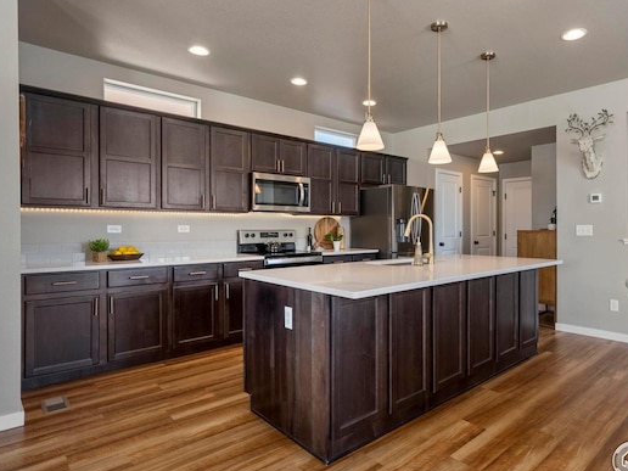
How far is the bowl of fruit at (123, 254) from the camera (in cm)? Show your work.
Opposite edges: (107, 256), (143, 252)
Actual span ≈ 31.5 cm
Apparent span = √((143 − 107)² + (256 − 252)²) = 36 px
Focal length ≈ 390 px
Depth = focal length × actual span ÷ apparent span = 390 × 31.5 ÷ 36 = 341.2 cm
